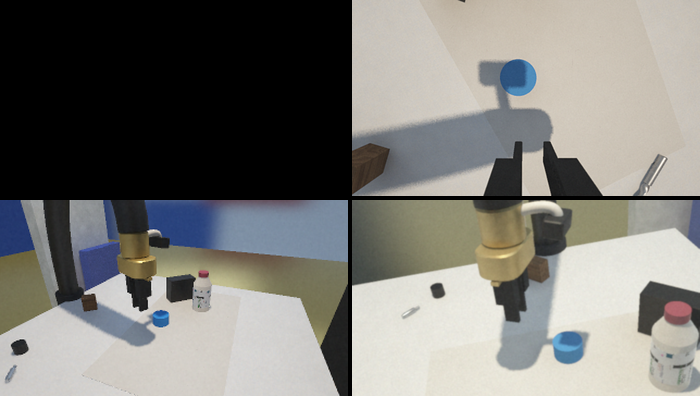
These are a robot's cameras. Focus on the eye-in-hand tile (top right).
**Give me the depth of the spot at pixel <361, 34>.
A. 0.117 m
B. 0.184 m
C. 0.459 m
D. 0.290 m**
B

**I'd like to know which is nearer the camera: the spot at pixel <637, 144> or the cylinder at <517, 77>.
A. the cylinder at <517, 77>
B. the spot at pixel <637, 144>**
A

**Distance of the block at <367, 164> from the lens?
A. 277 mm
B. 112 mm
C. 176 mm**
C

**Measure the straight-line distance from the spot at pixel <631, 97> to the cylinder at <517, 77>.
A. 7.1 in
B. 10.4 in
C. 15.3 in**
A

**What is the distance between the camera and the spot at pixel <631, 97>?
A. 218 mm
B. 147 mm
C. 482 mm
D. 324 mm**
A

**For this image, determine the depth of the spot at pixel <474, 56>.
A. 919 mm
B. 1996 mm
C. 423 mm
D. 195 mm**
D

